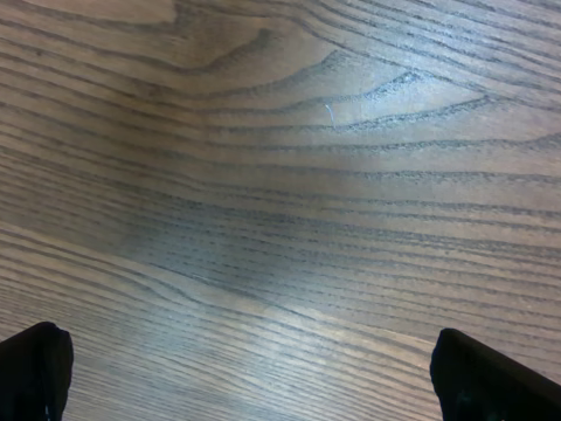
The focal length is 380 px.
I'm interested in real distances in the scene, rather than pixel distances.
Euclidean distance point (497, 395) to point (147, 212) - 15.3 centimeters.
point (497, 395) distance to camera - 7.6 centimeters.
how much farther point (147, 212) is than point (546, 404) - 11.6 centimeters.
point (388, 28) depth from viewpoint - 15.4 centimeters.
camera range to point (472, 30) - 15.4 centimeters.
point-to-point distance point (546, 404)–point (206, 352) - 17.3 centimeters.
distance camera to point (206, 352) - 20.8 centimeters.
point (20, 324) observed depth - 20.4 centimeters.
